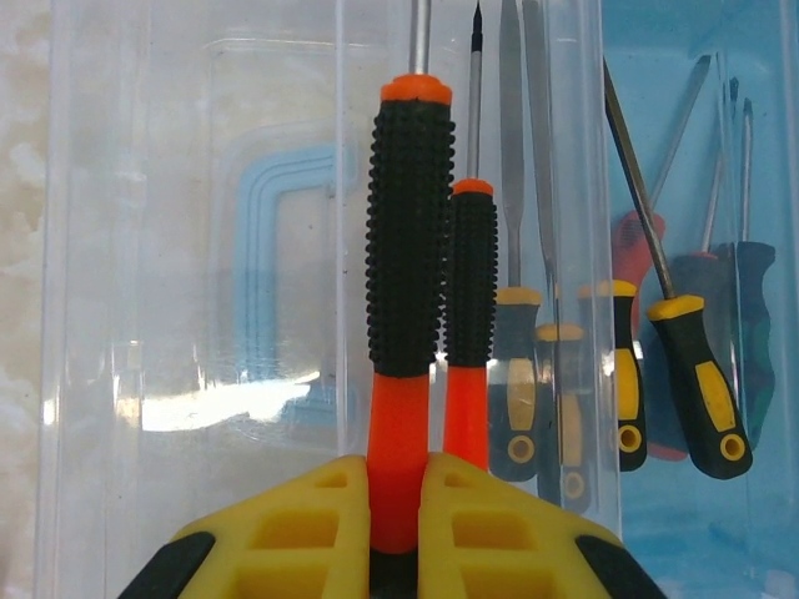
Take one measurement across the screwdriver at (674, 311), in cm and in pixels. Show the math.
True span ≈ 13.2 cm
Edges: (605, 93), (728, 477)
Apparent span = sqrt((728 - 605)^2 + (477 - 93)^2) = 403 px
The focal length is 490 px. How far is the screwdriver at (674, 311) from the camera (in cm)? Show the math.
Depth = focal length * true span / apparent span = 490 * 13.2 / 403 = 16.0 cm
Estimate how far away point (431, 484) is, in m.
0.08
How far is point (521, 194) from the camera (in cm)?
16.4
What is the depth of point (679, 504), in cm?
24.3
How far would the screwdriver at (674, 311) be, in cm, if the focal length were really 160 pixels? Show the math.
Depth = focal length * true span / apparent span = 160 * 13.2 / 403 = 5.2 cm
